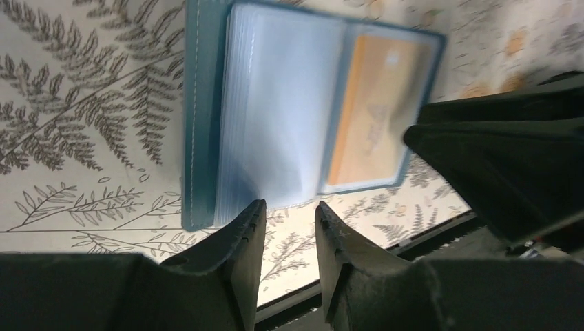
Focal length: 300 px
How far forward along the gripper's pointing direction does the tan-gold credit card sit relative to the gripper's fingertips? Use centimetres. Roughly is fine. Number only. 6
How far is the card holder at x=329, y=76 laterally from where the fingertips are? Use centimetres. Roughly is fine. 2 to the right
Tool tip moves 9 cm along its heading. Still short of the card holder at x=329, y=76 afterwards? no
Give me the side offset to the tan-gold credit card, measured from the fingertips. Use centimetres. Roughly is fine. 5 to the right
